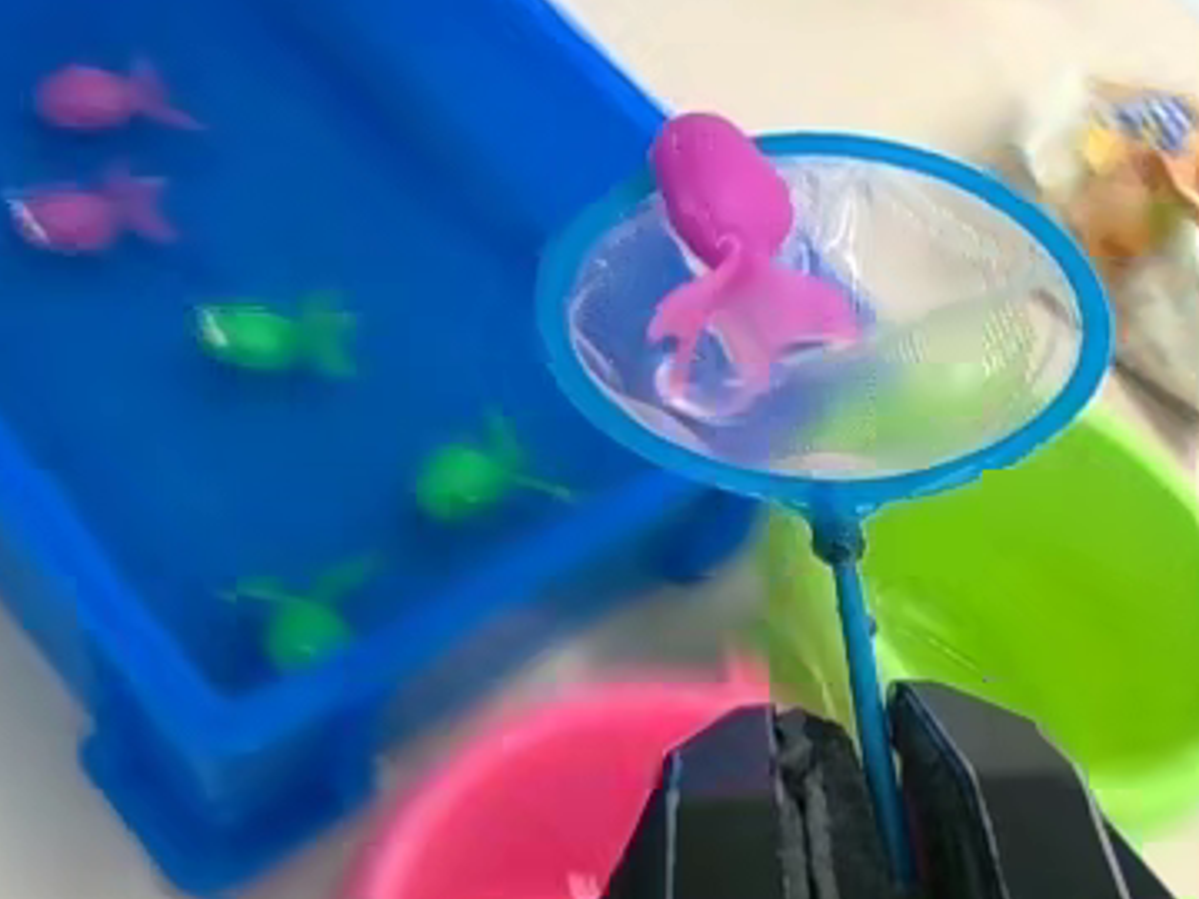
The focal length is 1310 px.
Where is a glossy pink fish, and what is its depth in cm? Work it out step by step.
Position in the image: (71, 221)
Edges: (14, 223), (159, 202)
Span in pixels = √((159 − 14)² + (223 − 202)²) = 147 px
True span ≈ 3.5 cm
Depth = focal length × true span / span in pixels = 1310 × 3.5 / 147 = 31.2 cm
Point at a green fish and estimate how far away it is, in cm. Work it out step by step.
Position in the image: (248, 337)
Edges: (201, 339), (344, 339)
Span in pixels = 344 − 201 = 143 px
True span ≈ 3.4 cm
Depth = focal length × true span / span in pixels = 1310 × 3.4 / 143 = 31.1 cm
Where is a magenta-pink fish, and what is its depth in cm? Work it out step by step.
Position in the image: (78, 98)
Edges: (38, 94), (168, 94)
Span in pixels = 168 − 38 = 130 px
True span ≈ 3.2 cm
Depth = focal length × true span / span in pixels = 1310 × 3.2 / 130 = 32.2 cm
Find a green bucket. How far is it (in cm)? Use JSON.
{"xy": [1070, 587], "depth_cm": 34.5}
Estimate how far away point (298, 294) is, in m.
0.332
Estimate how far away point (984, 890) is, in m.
0.067
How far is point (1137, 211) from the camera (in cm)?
48.0
